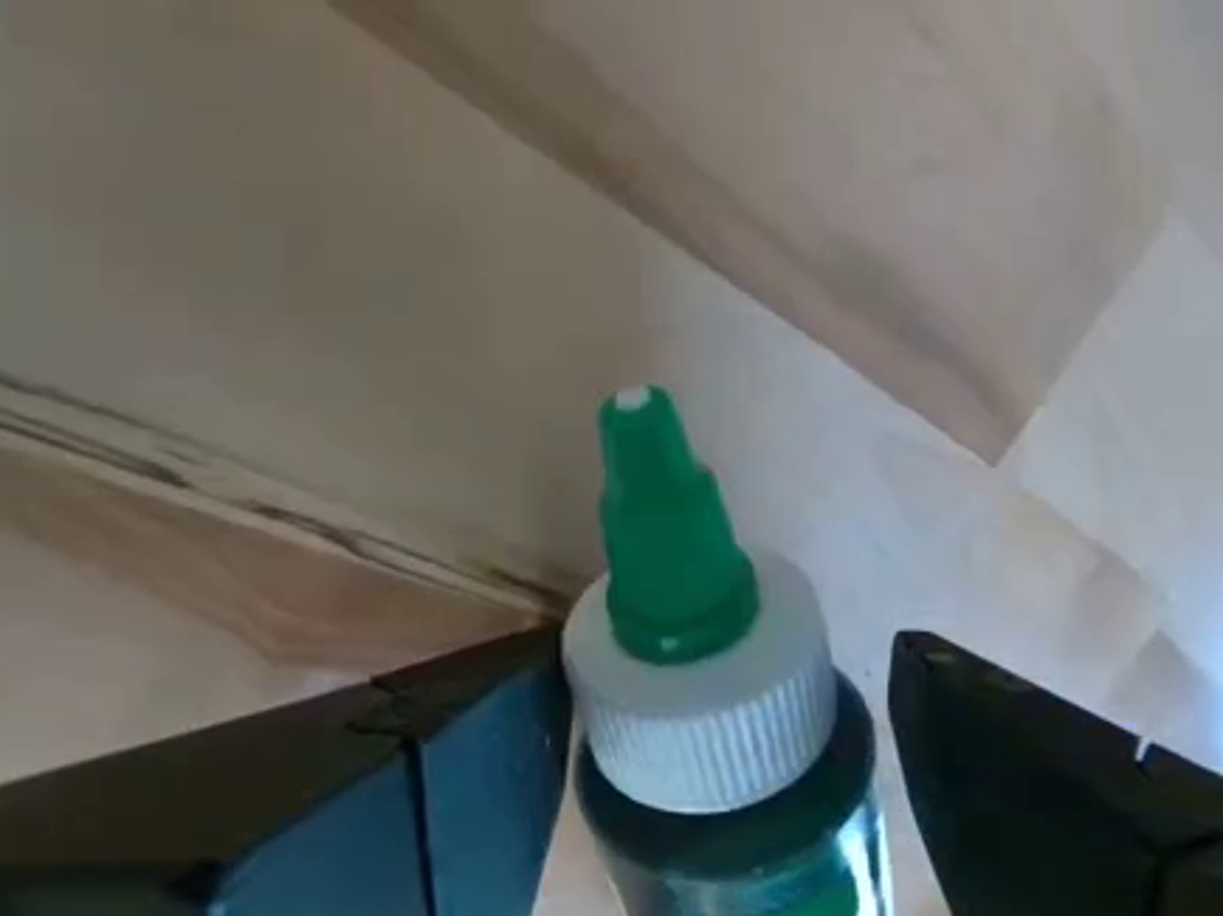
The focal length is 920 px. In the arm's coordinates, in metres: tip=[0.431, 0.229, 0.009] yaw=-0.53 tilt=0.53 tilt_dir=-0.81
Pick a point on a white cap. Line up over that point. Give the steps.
White cap: at (711, 728)
Going straight down, the gripper lands at: (746, 664)
Gap right in the picture: about -0.017 m
Gap up in the picture: about 0.012 m, ignoring height (the point only appears below the landing spot because of the viewpoint)
Picture right, in the arm's axes = (cos(yaw), sin(yaw)) = (cos(-0.53), sin(-0.53)) = (0.863, -0.506)
Picture up, in the arm's axes = (-sin(yaw), cos(yaw)) = (0.506, 0.863)
Move = gap right * picture right + gap up * picture up = -0.017 * (0.863, -0.506) + 0.012 * (0.506, 0.863) = (-0.009, 0.019) m
Goal = tip + move = (0.431, 0.229) + (-0.009, 0.019) = (0.422, 0.248) m
Distance to move = sqrt((-0.009)^2 + 0.019^2) = 0.021 m
Lined up already (within 0.02 m)? 0.021 >= 0.02, so no
